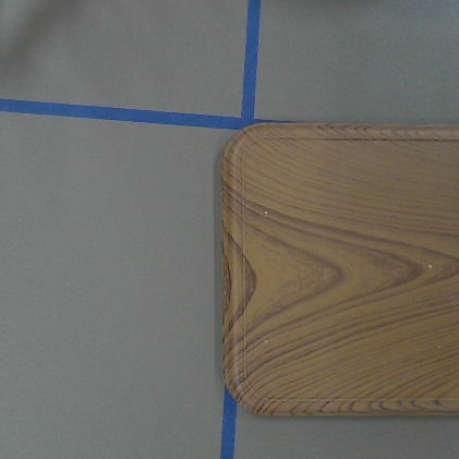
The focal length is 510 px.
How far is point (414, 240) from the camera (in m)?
0.375
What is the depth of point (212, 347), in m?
0.381
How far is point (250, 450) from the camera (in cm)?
37.5
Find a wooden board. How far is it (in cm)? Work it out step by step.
Location: (364, 238)
Endpoints: (364, 125), (364, 413)
Size in the image = 413 - 125 = 288 px
Physical size ≈ 21.2 cm
Depth = focal length · physical size / size in the image = 510 · 21.2 / 288 = 37.5 cm
